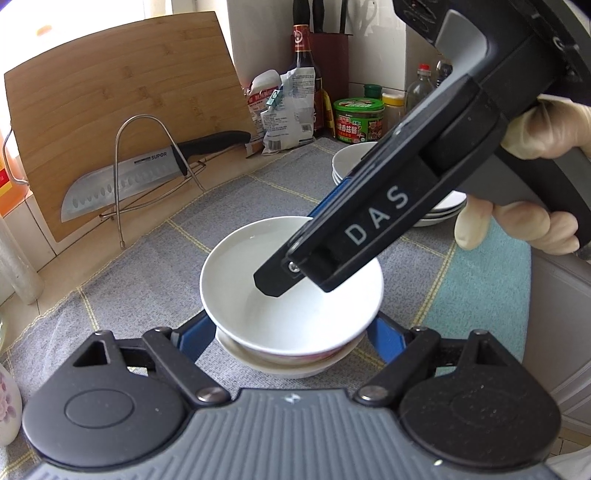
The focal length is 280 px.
Of the surface at <327, 16> and the surface at <157, 163>, the one sitting further away is the surface at <327, 16>.
Seen from the camera, of the surface at <268, 102> and the surface at <152, 343> the further one is the surface at <268, 102>.
The distance between the lens and the surface at <237, 247> is 0.186m.
The range from the camera to the surface at <288, 146> is 0.494m.
The camera sees the surface at <184, 60> at a depth of 0.322m.
The straight-line distance between the surface at <184, 60> and the surface at <237, 247> is 0.339m.
